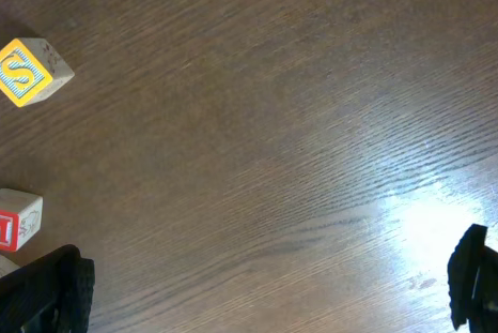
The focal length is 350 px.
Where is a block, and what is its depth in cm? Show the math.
Location: (28, 70)
Opposite edges: (4, 92), (53, 48)
Size in pixels = √((53 − 4)² + (92 − 48)²) = 66 px
Real size ≈ 4.1 cm
Depth = focal length × real size ÷ size in pixels = 350 × 4.1 ÷ 66 = 21.7 cm
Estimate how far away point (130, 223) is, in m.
0.271
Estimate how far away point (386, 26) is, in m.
0.238
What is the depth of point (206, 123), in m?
0.251
